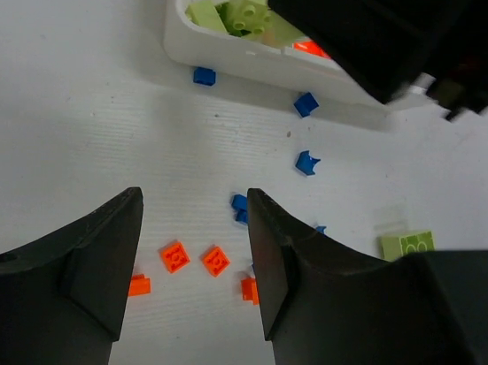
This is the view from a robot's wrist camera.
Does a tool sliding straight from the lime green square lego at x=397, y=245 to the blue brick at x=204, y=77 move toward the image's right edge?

No.

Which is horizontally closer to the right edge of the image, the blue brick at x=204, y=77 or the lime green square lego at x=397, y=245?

The lime green square lego.

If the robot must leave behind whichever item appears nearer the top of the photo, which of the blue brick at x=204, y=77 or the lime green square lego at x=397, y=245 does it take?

The lime green square lego.

